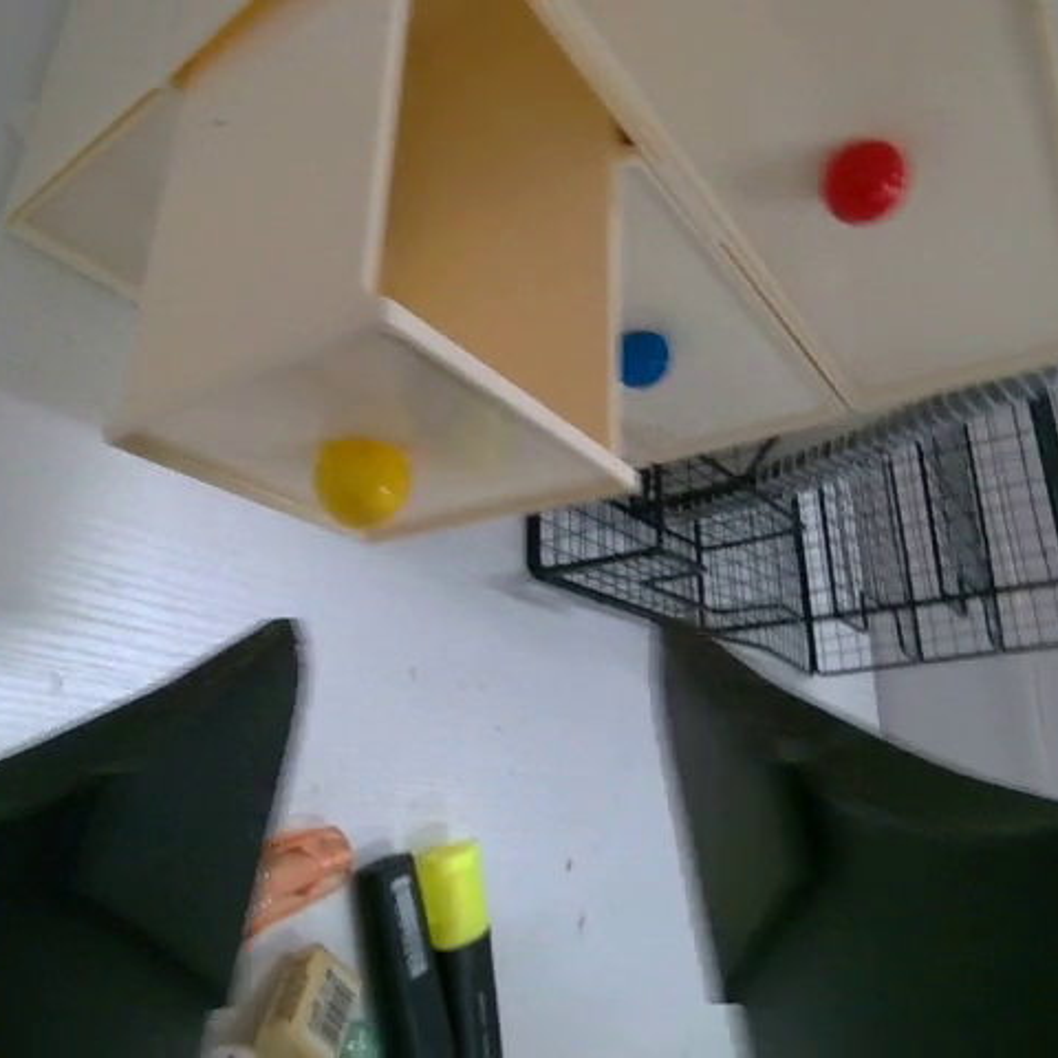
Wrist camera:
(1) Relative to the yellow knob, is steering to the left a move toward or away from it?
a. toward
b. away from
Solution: a. toward
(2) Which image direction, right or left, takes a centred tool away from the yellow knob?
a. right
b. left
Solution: a. right
